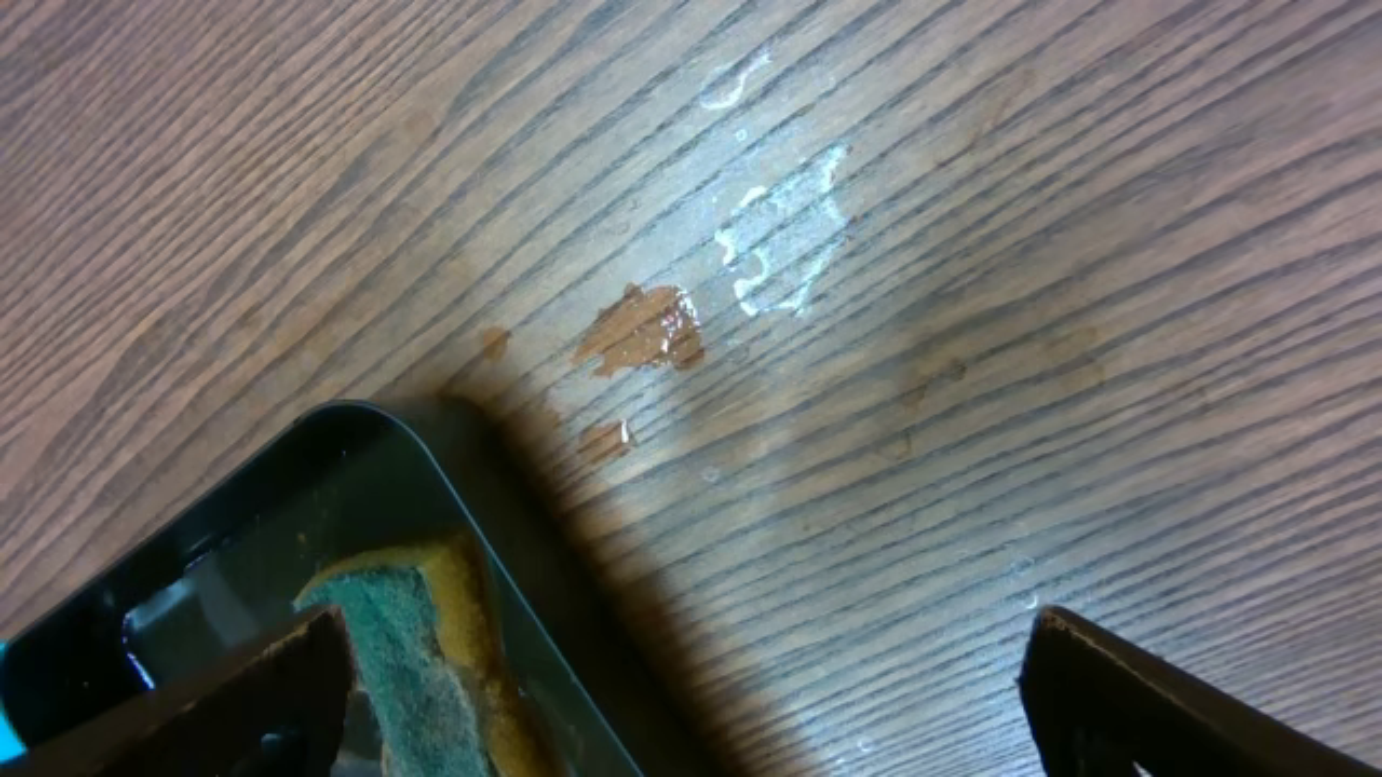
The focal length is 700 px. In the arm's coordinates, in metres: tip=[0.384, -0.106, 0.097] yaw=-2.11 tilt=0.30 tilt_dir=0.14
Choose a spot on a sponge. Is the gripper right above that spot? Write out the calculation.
Sponge: at (404, 592)
Spot straight below the gripper: (758, 439)
Offset right in the picture ~ -0.092 m
Offset up in the picture ~ -0.040 m
Picture right, in the arm's axes = (cos(yaw), sin(yaw)) = (cos(-2.11), sin(-2.11)) = (-0.513, -0.858)
Picture up, in the arm's axes = (-sin(yaw), cos(yaw)) = (0.858, -0.513)
Move = offset right * picture right + offset up * picture up = -0.092 * (-0.513, -0.858) + (-0.040) * (0.858, -0.513) = (0.013, 0.099) m
Goal = tip + move = (0.384, -0.106) + (0.013, 0.099) = (0.397, -0.007) m
Distance to move = sqrt(0.013**2 + 0.099**2) = 0.100 m
Lined up (within 0.02 m)? 0.100 >= 0.02, so no
